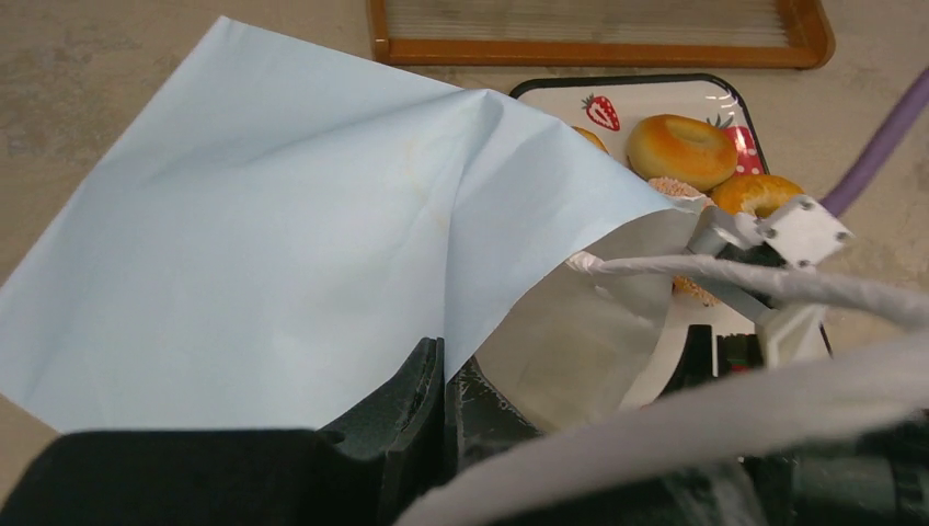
- If the bun @ (678,148) had to go to where the strawberry-print tray @ (601,104) is, what would the move be in the camera's left/right, up/down and forward/back directions? Measure in metres.
- left: 0.050m, up: 0.056m and forward: 0.055m
- From this view, does the bun appear narrower than 0.2m?
- yes
